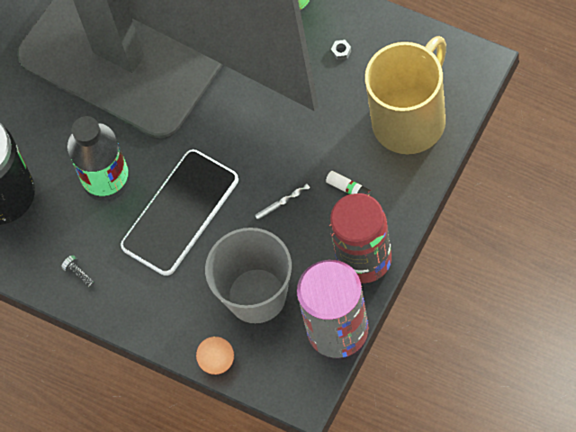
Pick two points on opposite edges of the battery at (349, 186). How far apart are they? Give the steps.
True size ≈ 4.6 cm
Edge pixels: (328, 175), (364, 194)
Size in the image = sqrt((364 - 328)^2 + (194 - 175)^2) = 41 px
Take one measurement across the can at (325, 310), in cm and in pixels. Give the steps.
True size ≈ 6.5 cm
Edge pixels: (302, 315), (364, 302)
Size in the image = sqrt((364 - 302)^2 + (315 - 302)^2) = 63 px
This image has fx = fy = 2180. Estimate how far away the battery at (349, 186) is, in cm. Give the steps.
Depth = focal length * true size / size in the image = 2180 * 4.6 / 41 = 244.6 cm
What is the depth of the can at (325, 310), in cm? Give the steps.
Depth = focal length * true size / size in the image = 2180 * 6.5 / 63 = 224.9 cm
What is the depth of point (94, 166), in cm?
235.8
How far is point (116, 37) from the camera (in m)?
2.420
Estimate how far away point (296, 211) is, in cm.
241.1
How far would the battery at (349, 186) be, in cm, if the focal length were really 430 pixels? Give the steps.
Depth = focal length * true size / size in the image = 430 * 4.6 / 41 = 48.2 cm
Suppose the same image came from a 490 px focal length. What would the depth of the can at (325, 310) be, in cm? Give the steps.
Depth = focal length * true size / size in the image = 490 * 6.5 / 63 = 50.6 cm
